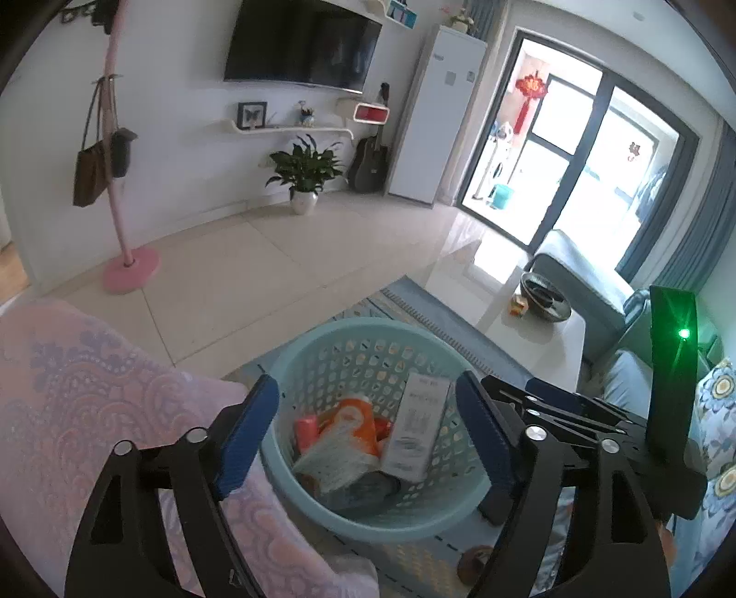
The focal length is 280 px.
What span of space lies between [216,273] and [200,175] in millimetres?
634

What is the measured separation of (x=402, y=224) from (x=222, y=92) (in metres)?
1.570

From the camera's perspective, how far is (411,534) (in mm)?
181

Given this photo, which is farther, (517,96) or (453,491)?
(517,96)

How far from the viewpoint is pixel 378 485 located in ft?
1.220

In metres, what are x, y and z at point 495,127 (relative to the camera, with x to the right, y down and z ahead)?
(1.455, -2.018, 2.516)

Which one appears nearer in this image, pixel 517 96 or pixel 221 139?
pixel 221 139

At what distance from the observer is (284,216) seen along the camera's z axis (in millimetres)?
1765

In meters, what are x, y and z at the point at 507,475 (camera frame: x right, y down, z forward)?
(0.040, 0.048, 0.062)

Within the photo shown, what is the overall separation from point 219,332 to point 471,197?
303.4 centimetres

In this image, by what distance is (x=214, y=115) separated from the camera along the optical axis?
112.4cm

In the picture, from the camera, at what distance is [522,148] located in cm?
300.8

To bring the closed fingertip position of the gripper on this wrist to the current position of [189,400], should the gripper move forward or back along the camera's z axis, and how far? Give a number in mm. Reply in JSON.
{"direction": "forward", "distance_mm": 22}

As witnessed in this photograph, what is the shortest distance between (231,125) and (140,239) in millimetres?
832

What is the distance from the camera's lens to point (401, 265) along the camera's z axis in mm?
1685

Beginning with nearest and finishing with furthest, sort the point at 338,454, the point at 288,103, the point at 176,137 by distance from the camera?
the point at 338,454, the point at 176,137, the point at 288,103

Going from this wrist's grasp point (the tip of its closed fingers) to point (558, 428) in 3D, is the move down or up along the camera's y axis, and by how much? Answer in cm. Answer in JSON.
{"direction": "down", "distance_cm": 2.5}

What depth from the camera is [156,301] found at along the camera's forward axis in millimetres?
1024

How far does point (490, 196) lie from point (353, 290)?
2823 millimetres

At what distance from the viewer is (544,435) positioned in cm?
6.6

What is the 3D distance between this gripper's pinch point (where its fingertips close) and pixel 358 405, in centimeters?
30.2

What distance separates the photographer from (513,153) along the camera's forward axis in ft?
10.254

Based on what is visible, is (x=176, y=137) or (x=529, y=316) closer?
(x=529, y=316)

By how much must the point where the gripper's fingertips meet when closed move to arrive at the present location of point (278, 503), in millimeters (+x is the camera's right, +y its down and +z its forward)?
(-53, 85, 3)

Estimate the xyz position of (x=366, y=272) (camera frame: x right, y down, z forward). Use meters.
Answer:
(-0.005, -0.175, 1.547)

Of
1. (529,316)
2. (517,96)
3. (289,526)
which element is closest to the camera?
(289,526)

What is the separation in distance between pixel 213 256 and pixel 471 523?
1.529 meters
